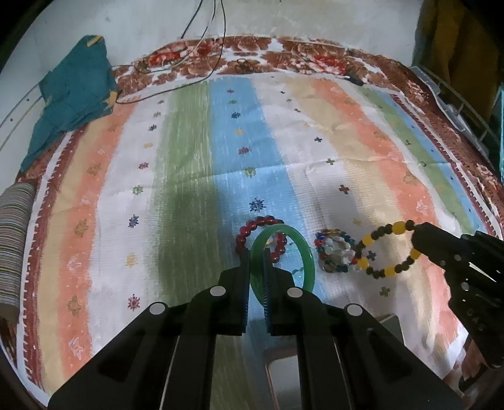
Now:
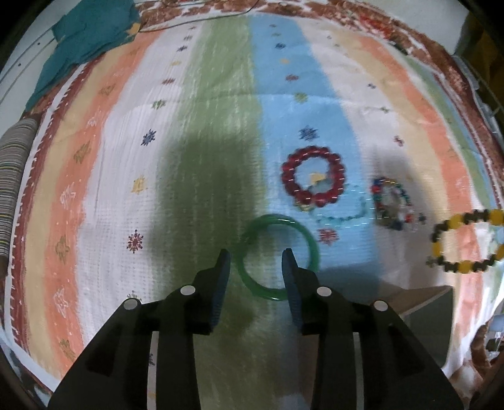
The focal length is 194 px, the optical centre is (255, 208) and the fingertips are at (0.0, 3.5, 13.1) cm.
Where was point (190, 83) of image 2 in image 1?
[161, 167]
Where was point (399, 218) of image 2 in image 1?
[343, 262]
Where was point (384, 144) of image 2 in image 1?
[328, 198]
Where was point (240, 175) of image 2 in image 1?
[204, 250]
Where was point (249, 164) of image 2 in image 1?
[210, 240]
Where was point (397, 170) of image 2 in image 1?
[341, 218]
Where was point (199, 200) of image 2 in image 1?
[176, 272]
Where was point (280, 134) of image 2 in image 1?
[233, 210]
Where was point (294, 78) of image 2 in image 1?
[246, 150]
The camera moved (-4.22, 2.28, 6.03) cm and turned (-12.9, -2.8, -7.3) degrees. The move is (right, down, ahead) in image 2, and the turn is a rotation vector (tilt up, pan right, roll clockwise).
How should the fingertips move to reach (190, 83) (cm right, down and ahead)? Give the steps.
In image 1: (161, 167)
Lens distortion: too large to triangulate
Depth by eye ~ 22.6 cm
Right of the camera ~ -9.3 cm
Down from the camera ~ -18.0 cm
Offset = (right, down, depth) - fingertips = (-9.3, -18.0, 22.6) - (0.0, 3.5, 13.1) = (-9.3, -21.5, 9.5) cm
Would closing now pinch that exact spot? no
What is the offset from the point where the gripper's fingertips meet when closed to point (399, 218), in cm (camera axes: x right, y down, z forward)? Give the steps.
In image 1: (343, 262)
Lens distortion: too large to triangulate
Depth by eye ~ 18.1 cm
Right of the camera ~ 16.8 cm
Down from the camera ~ 1.2 cm
Offset = (right, down, depth) - fingertips = (16.8, 1.2, 18.1) - (0.0, 3.5, 13.1) = (16.8, -2.3, 5.0) cm
Would closing now pinch that exact spot? no
